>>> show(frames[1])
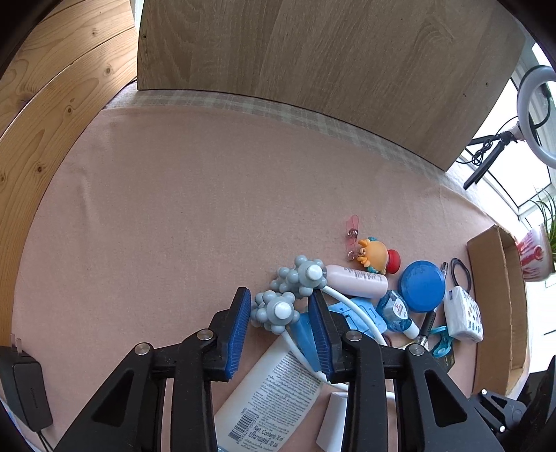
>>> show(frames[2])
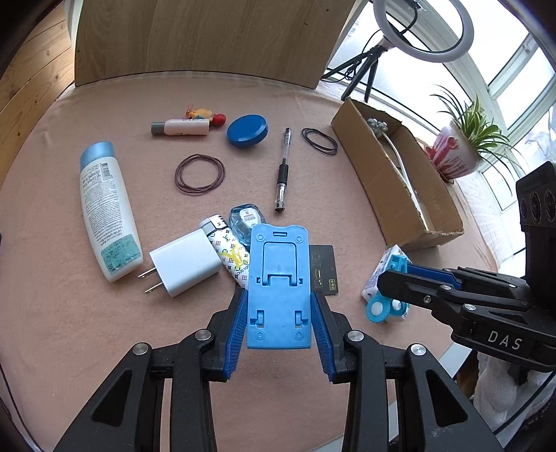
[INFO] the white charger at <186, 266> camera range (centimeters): 14
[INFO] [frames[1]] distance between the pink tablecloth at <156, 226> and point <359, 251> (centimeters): 16
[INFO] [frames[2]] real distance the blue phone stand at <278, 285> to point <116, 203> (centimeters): 15
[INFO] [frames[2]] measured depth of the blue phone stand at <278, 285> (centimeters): 12
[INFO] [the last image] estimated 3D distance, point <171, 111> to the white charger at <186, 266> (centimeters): 23
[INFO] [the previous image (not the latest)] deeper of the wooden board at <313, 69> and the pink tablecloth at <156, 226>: wooden board
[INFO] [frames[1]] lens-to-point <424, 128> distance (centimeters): 26
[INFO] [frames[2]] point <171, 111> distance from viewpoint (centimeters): 24
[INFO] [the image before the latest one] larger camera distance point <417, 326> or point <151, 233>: point <417, 326>
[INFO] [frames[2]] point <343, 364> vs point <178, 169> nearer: point <343, 364>
